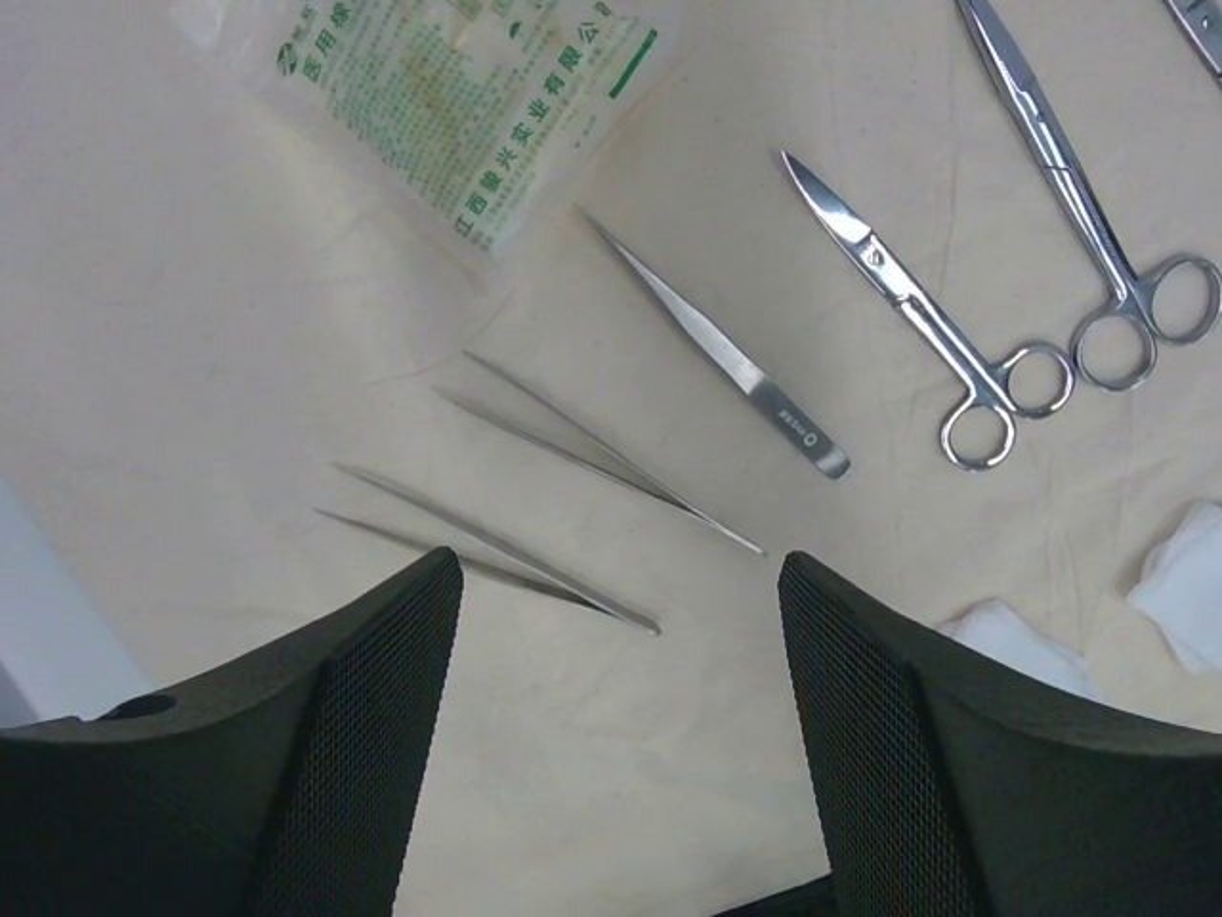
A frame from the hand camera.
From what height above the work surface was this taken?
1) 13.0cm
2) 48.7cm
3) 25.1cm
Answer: 3
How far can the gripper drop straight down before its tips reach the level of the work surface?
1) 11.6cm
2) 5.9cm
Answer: 1
